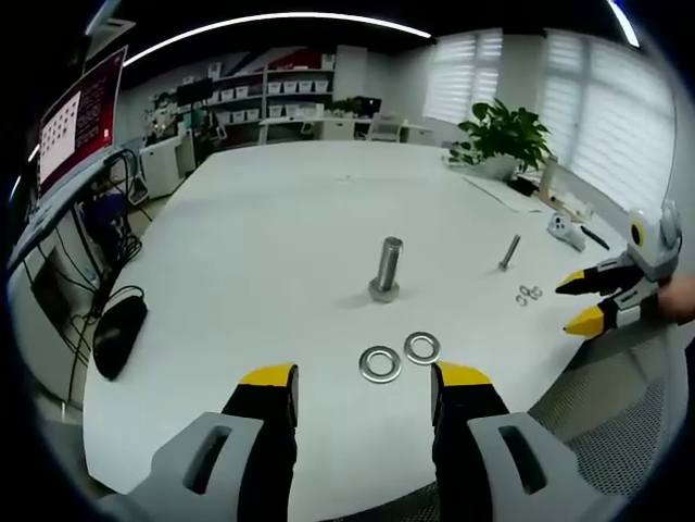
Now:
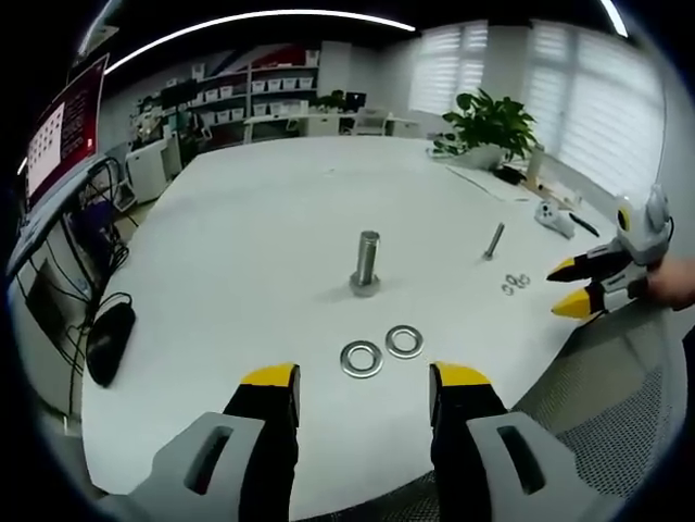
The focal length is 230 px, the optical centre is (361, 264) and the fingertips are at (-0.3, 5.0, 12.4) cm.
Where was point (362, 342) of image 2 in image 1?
[381, 348]
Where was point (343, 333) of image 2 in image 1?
[361, 338]
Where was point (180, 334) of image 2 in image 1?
[191, 331]
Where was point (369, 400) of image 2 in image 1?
[386, 405]
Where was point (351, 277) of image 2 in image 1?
[371, 283]
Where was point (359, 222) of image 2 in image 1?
[377, 227]
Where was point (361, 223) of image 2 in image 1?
[378, 228]
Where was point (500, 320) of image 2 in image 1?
[512, 330]
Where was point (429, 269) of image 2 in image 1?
[446, 277]
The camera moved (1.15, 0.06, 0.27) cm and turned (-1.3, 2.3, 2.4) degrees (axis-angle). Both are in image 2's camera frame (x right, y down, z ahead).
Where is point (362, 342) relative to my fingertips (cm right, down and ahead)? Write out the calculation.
Match in image 1: (381, 348)
Lens distortion: small
With the camera's turn undone = (381, 348) rotated by (1.3, -2.3, -2.4) degrees = (375, 341)
Shift in x = 375 - 362 = 13 px
Pixels from centre = 375 - 361 = 14 px
Depth = (focal length · move right - pixels from centre · move ahead) / shift = (230 · 1.15 - 14 · 0.27) / 13 = (264.5 - 3.78) / 13 = 260.72 / 13 = 20.1 cm
Right of the camera ≈ 0.1 cm
Down from the camera ≈ 7.0 cm
Offset = (right, down, depth) - fingertips = (0.1, 7.0, 20.1) - (-0.3, 5.0, 12.4) = (0.4, 2.0, 7.7) cm
If I closed now, would that point be between the fingertips? no
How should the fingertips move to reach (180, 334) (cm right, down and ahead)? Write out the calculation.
Match in image 1: (191, 331)
Lens distortion: too large to triangulate
Depth by eye ≈ 17.7 cm
Right of the camera ≈ -18.8 cm
Down from the camera ≈ 7.3 cm
Offset = (right, down, depth) - fingertips = (-18.8, 7.3, 17.7) - (-0.3, 5.0, 12.4) = (-18.5, 2.3, 5.3) cm
If I closed now, would that point be between the fingertips? no
